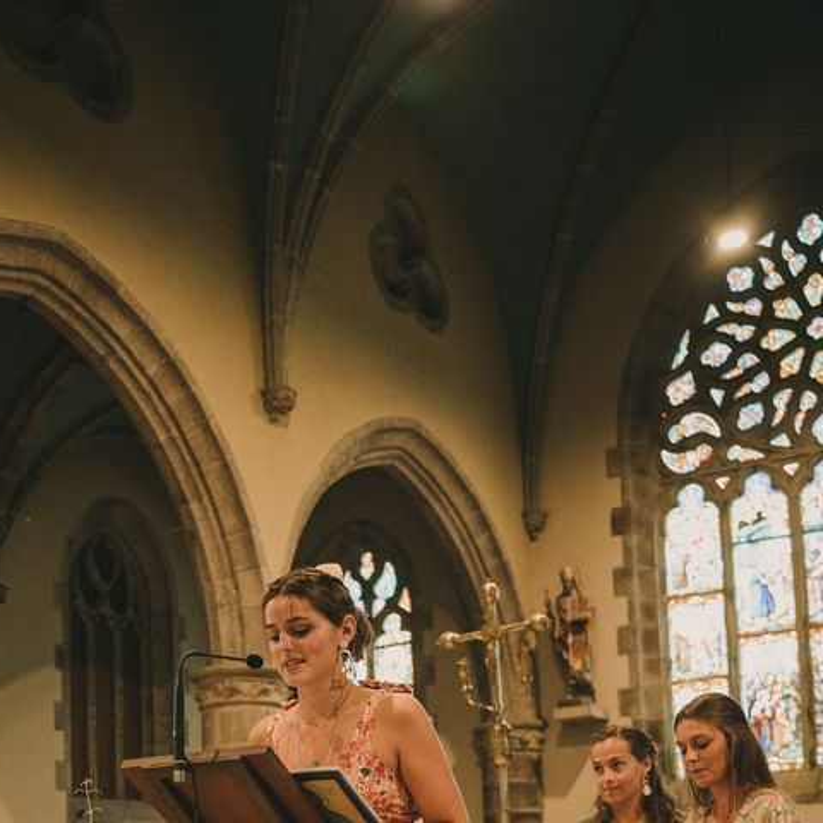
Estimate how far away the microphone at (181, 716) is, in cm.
332.4
